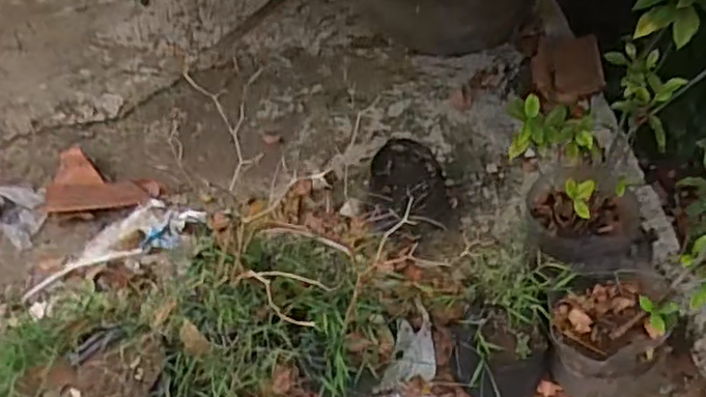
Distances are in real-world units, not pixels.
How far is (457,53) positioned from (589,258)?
3.574 ft

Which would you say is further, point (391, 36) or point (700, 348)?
point (391, 36)

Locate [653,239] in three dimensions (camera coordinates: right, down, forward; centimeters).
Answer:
(75.5, 10.4, 163.3)

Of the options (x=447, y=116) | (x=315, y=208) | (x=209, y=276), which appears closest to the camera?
(x=209, y=276)

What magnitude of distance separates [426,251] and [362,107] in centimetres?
62.1

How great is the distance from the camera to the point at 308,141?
2.04m

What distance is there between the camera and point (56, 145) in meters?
2.18

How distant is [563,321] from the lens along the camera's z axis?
1309 mm

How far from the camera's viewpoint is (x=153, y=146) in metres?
2.14

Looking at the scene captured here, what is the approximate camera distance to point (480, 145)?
6.384 ft

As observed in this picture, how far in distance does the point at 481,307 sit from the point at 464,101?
0.90 meters

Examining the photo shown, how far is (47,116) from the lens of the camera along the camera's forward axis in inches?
88.61

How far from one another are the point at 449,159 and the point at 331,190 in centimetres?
34.8

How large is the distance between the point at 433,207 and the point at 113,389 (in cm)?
82.5

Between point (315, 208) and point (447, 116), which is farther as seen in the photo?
point (447, 116)

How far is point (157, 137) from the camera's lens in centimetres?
216.6

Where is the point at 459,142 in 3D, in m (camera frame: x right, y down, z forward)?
(0.317, -0.162, 1.978)

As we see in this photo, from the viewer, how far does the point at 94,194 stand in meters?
1.96

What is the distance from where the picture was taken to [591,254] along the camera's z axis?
4.560 ft

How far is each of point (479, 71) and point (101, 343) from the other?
1430 millimetres

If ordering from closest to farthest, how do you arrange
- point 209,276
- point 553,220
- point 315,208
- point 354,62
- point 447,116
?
point 209,276 < point 553,220 < point 315,208 < point 447,116 < point 354,62

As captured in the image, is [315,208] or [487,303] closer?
[487,303]

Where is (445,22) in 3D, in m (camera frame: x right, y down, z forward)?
(0.308, -0.572, 2.240)
